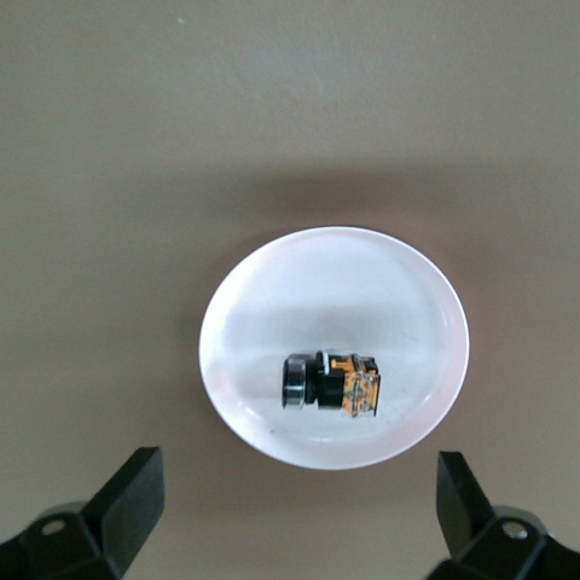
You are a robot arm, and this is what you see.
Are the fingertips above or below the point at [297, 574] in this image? above
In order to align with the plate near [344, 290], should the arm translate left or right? right
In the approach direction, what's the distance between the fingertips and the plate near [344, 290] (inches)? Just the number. 6.5
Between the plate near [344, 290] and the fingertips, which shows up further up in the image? the plate near [344, 290]
